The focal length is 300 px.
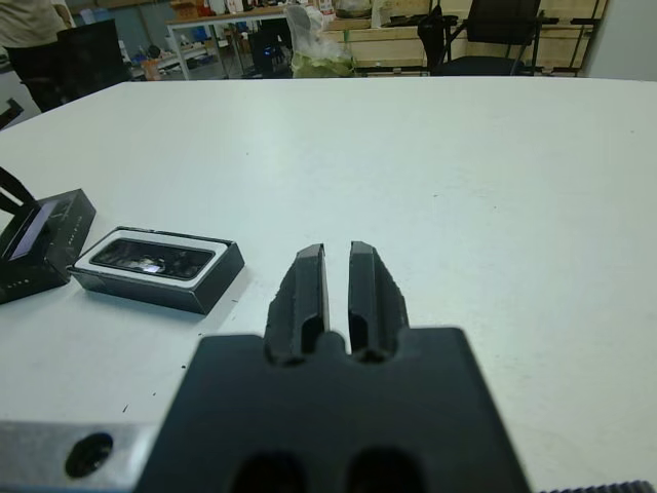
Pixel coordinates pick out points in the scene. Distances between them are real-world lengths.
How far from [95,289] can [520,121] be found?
46.3 cm

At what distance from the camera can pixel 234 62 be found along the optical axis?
3613mm

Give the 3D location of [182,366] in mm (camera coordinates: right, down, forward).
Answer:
(-85, 56, 165)

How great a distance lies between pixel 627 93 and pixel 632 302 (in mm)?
427

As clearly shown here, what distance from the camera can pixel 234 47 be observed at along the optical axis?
135.20 inches

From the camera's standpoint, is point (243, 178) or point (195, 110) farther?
point (195, 110)

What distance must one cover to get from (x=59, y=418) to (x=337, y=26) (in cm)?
270.2

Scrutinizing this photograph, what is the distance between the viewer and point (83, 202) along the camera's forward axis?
11.11 inches

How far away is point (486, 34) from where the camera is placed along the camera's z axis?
6.120 feet

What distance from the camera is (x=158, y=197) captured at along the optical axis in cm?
31.0

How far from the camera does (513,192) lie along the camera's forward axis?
0.856 feet

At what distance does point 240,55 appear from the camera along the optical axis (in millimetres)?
3574

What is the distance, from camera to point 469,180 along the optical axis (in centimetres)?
28.3

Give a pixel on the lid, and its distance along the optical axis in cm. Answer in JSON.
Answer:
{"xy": [36, 241], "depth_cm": 22.3}

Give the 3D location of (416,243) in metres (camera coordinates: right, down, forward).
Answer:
(0.057, -0.014, 0.224)

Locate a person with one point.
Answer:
(30, 30)

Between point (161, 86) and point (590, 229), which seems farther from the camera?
point (161, 86)

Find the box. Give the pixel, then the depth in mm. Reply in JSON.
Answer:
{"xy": [164, 288], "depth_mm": 181}

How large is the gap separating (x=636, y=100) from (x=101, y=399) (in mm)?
644

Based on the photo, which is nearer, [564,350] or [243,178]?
[564,350]
